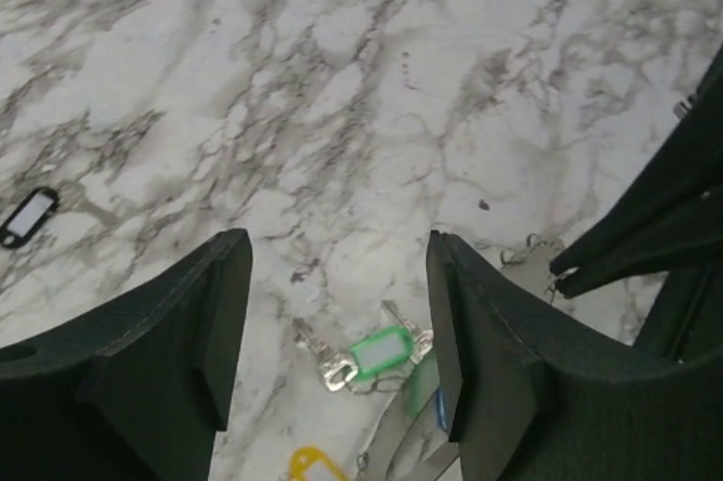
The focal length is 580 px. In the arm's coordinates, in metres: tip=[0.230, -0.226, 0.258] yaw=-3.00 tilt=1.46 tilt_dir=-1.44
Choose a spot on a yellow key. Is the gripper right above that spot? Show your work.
Yellow key: at (312, 468)
Where the gripper would land: (308, 424)
Offset right in the picture: about 0.005 m
Offset up in the picture: about -0.024 m
Picture right, in the arm's axes = (cos(yaw), sin(yaw)) = (cos(-3.00), sin(-3.00)) = (-0.990, -0.141)
Picture up, in the arm's axes = (-sin(yaw), cos(yaw)) = (0.141, -0.990)
Move = offset right * picture right + offset up * picture up = 0.005 * (-0.990, -0.141) + (-0.024) * (0.141, -0.990) = (-0.008, 0.023) m
Goal = tip + move = (0.230, -0.226) + (-0.008, 0.023) = (0.222, -0.203) m
Length of the move = sqrt((-0.008)^2 + 0.023^2) = 0.024 m
Lined up (within 0.02 m)? 0.024 >= 0.02, so no
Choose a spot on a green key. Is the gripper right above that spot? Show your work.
Green key: at (374, 354)
Where the gripper would land: (308, 424)
Offset right in the picture: about 0.041 m
Offset up in the picture: about 0.044 m
Picture right, in the arm's axes = (cos(yaw), sin(yaw)) = (cos(-3.00), sin(-3.00)) = (-0.990, -0.141)
Picture up, in the arm's axes = (-sin(yaw), cos(yaw)) = (0.141, -0.990)
Move = offset right * picture right + offset up * picture up = 0.041 * (-0.990, -0.141) + 0.044 * (0.141, -0.990) = (-0.034, -0.049) m
Goal = tip + move = (0.230, -0.226) + (-0.034, -0.049) = (0.196, -0.275) m
Length of the move = sqrt((-0.034)^2 + (-0.049)^2) = 0.060 m
Lined up (within 0.02 m)? 0.060 >= 0.02, so no
